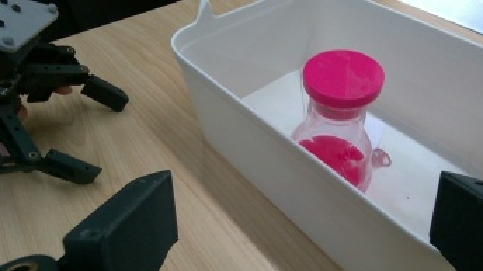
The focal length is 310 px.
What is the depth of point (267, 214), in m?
0.246
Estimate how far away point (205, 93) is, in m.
0.219
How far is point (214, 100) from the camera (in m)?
0.215
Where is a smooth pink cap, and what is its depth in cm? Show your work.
Position in the image: (343, 73)
Edge pixels: (303, 78), (384, 78)
Apparent size = 384 − 303 = 81 px
Physical size ≈ 4.1 cm
Distance = focal length × physical size ÷ apparent size = 310 × 4.1 ÷ 81 = 15.7 cm
